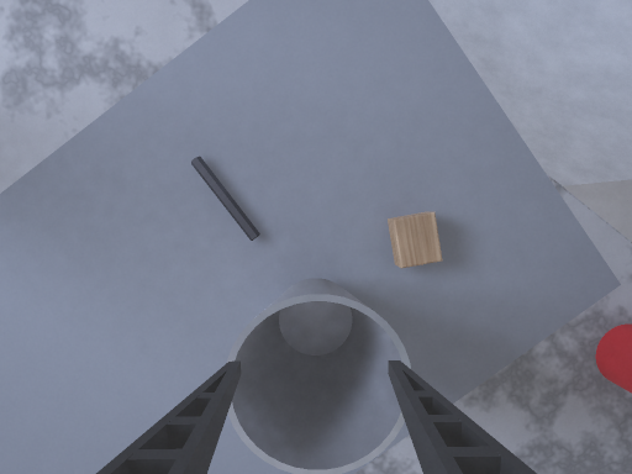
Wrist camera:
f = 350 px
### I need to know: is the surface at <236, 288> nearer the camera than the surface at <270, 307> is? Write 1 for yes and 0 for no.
0

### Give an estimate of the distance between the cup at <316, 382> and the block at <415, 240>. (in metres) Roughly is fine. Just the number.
0.10

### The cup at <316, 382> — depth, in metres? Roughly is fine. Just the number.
0.21

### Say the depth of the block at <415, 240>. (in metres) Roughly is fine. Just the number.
0.22

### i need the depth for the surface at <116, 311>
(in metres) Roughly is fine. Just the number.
0.24

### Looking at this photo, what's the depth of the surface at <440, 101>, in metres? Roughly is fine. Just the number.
0.23

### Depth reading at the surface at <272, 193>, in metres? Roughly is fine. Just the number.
0.23

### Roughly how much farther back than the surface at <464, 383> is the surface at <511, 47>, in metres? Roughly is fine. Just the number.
0.39

